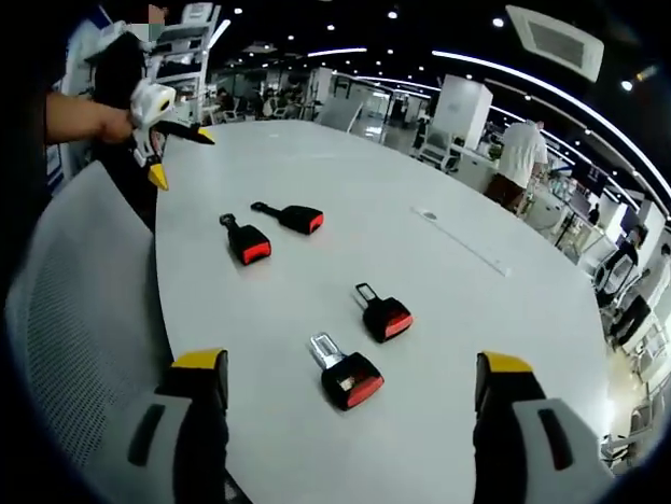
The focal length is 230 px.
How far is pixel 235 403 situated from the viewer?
0.17m

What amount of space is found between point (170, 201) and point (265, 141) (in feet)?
2.14

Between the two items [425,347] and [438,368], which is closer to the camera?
[438,368]

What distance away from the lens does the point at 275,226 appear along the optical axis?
40.9 centimetres

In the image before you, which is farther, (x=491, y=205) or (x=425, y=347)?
(x=491, y=205)

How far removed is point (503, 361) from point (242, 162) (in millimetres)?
799

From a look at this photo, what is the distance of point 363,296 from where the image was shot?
11.78 inches

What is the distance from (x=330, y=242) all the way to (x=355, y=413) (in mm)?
278

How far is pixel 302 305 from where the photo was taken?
0.933 ft

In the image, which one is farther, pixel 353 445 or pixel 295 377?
pixel 295 377

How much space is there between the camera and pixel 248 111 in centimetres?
454.1

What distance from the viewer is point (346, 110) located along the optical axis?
1.57 m

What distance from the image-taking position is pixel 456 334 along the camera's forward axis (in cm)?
27.6

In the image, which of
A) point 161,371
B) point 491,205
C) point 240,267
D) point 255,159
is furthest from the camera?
point 491,205

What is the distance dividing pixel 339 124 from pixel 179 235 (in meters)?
1.60

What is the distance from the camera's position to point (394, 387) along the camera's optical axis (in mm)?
212

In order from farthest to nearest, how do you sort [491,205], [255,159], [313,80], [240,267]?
[313,80] > [491,205] > [255,159] > [240,267]

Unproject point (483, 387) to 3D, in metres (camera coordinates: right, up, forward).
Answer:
(0.067, -0.061, 0.073)

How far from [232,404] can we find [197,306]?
136mm

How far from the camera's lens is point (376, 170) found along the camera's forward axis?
2.590 feet

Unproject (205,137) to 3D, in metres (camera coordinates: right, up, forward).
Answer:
(-0.237, 0.208, 0.326)

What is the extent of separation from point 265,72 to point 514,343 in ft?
23.68

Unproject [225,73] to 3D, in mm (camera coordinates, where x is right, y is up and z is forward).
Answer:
(-3015, 4842, 4203)
